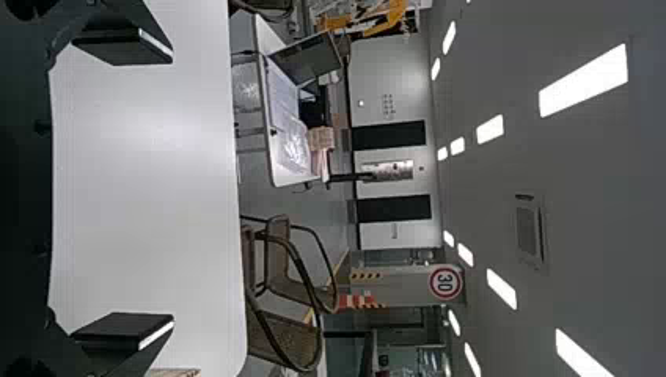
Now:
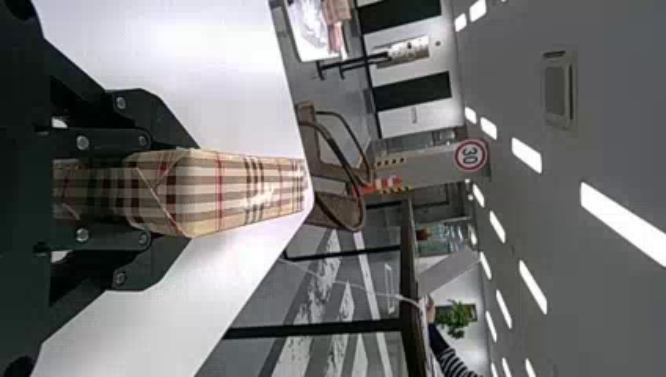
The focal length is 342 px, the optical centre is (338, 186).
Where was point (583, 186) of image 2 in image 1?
[558, 332]
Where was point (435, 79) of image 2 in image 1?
[417, 199]
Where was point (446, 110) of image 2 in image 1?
[426, 230]
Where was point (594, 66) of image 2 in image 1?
[560, 215]
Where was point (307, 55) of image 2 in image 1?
[282, 181]
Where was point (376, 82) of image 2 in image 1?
[361, 195]
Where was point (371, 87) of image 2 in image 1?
[356, 198]
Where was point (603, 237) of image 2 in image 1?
out of view
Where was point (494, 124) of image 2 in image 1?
[470, 251]
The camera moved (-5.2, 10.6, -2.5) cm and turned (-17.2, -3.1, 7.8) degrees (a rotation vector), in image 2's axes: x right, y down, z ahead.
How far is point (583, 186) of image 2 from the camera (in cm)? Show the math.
In image 1: (558, 332)
Lens distortion: small
Corrected for the turn = (558, 332) rotated by (17.2, 3.1, -7.8) degrees = (580, 194)
Parallax in y = 194 - 186 = 8 px, too small to triangulate
Depth by eye: about 355.1 cm
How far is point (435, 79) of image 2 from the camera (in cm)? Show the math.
In image 1: (417, 199)
Lens distortion: small
Corrected for the turn = (417, 199) rotated by (17.2, 3.1, -7.8) degrees = (434, 81)
Parallax in y = 81 - 79 = 2 px, too small to triangulate
Depth by eye: about 1000.2 cm
